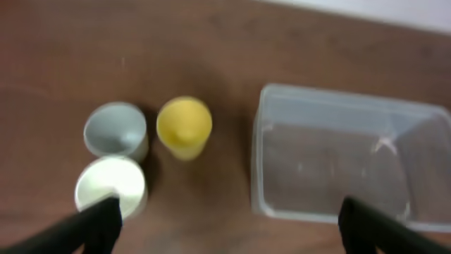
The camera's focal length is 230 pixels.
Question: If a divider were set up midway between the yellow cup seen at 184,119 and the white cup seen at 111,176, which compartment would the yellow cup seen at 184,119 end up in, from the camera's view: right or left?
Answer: right

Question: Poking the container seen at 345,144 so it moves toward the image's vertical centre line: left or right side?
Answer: right

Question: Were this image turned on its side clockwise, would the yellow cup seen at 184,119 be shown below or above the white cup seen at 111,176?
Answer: below

